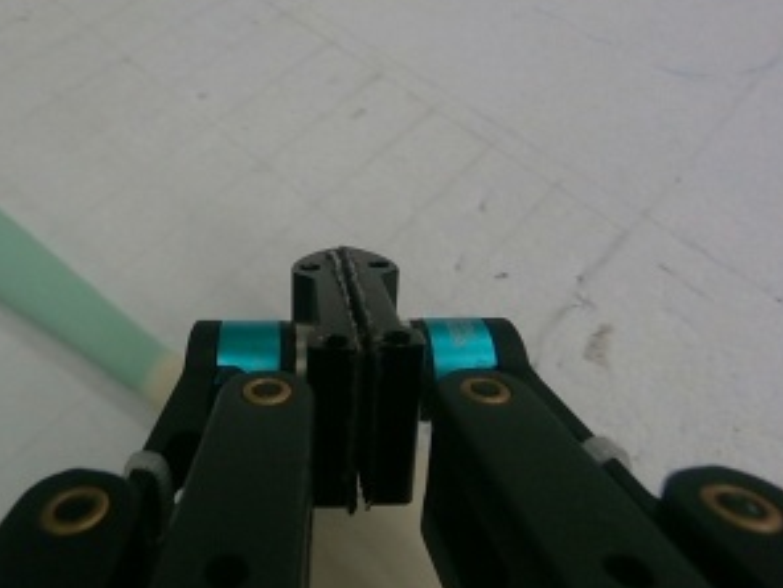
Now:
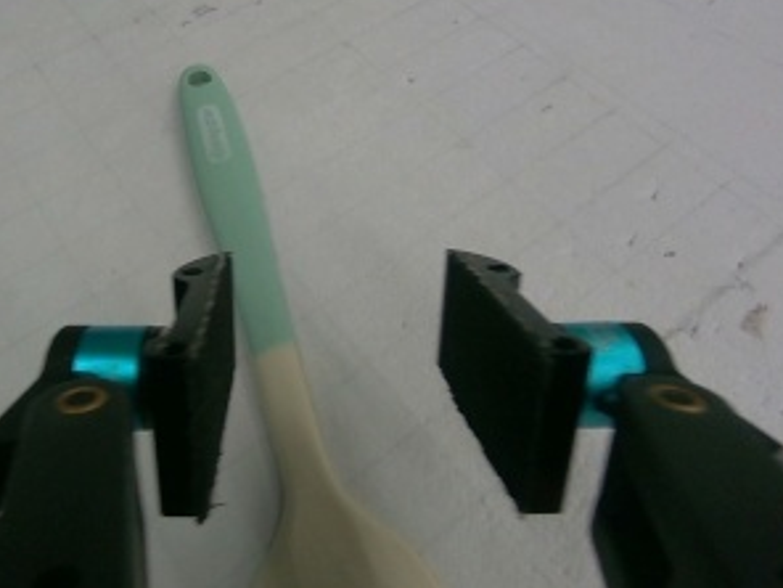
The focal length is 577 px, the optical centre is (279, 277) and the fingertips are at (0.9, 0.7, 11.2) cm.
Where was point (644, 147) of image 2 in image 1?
[468, 148]
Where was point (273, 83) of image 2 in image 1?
[35, 116]
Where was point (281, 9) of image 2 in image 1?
[50, 24]
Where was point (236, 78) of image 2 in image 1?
out of view
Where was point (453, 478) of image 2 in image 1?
out of view
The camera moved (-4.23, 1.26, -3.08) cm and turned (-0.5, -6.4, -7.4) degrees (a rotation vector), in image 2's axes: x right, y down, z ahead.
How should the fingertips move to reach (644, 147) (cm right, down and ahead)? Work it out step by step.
Same point in image 1: (468, 148)
Lens distortion: small
Without the rotation = (468, 148) rotated by (0.5, 6.4, 7.4) degrees = (559, 168)
Disparity in x = 559 - 644 = -85 px
Pixels from centre = 559 - 279 = 280 px
Depth = (focal length * move right - pixels from centre * move ahead) / disparity = (577 * (-4.23) - 280 * (-3.08)) / (-85) = (-2440.71 - (-862.4)) / (-85) = -1578.31 / (-85) = 18.6 cm
Right of the camera = (x - centre x) * depth / focal length = (644 - 279) * 18.6 / 577 = 11.8 cm
Down from the camera = (y - centre y) * depth / focal length = (147 - 277) * 18.6 / 577 = -4.2 cm
Offset = (right, down, depth) - fingertips = (11.8, -4.2, 18.6) - (0.9, 0.7, 11.2) = (10.9, -4.9, 7.4) cm
Is that point where the fingertips would close? no
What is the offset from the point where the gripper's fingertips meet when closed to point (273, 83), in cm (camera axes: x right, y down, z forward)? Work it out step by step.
Same point in image 1: (35, 116)
Lens distortion: small
Without the rotation = (35, 116) rotated by (0.5, 6.4, 7.4) degrees = (129, 92)
Disparity in x = 129 - 273 = -144 px
Pixels from centre = 129 - 279 = -150 px
Depth = (focal length * move right - pixels from centre * move ahead) / disparity = (577 * (-4.23) - (-150) * (-3.08)) / (-144) = (-2440.71 - 462) / (-144) = -2902.71 / (-144) = 20.2 cm
Right of the camera = (x - centre x) * depth / focal length = (273 - 279) * 20.2 / 577 = -0.2 cm
Down from the camera = (y - centre y) * depth / focal length = (83 - 277) * 20.2 / 577 = -6.8 cm
Offset = (right, down, depth) - fingertips = (-0.2, -6.8, 20.2) - (0.9, 0.7, 11.2) = (-1.1, -7.5, 9.0) cm
Is that point where the fingertips would close? no
